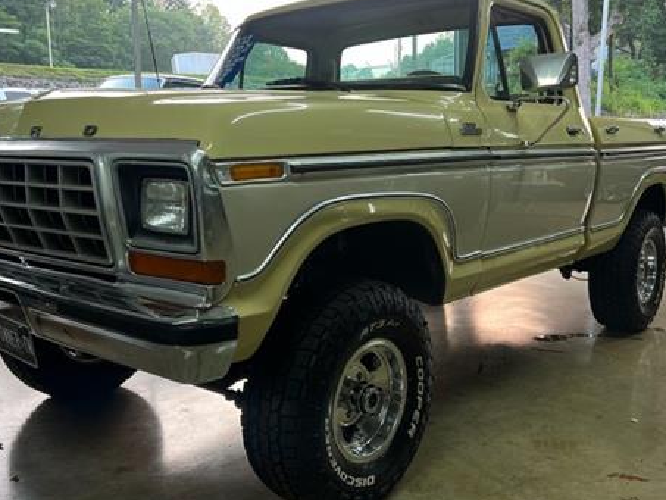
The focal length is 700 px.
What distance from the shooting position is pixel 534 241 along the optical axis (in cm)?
345

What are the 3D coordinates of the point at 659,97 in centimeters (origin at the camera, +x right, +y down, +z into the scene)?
(734, -343, 1579)

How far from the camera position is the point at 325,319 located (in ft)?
7.62

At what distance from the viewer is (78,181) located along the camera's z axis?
6.81 ft

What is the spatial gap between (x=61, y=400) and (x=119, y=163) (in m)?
2.01

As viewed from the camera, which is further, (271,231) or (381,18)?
(381,18)

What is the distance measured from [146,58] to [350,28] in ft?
13.9

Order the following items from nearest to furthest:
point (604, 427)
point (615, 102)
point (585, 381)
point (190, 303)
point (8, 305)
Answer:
point (190, 303) < point (8, 305) < point (604, 427) < point (585, 381) < point (615, 102)

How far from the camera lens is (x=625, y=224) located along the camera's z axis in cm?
440

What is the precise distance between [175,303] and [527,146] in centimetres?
198

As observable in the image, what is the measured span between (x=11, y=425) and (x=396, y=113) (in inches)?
90.8

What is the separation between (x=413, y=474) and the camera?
283 centimetres

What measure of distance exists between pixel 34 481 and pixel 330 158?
1.77 m

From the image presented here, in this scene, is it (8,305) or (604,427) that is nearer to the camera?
(8,305)

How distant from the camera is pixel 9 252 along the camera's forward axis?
241 centimetres

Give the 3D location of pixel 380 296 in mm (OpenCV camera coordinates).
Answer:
(167, 165, 2496)

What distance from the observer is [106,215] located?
6.55 ft

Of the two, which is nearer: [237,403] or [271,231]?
[271,231]

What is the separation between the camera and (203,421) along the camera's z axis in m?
3.31

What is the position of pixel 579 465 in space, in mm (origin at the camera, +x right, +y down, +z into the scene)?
(1016, 887, 2915)

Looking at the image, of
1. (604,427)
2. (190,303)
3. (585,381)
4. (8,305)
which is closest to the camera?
(190,303)

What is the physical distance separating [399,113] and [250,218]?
0.85 metres

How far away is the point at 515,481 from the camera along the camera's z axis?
2776 millimetres
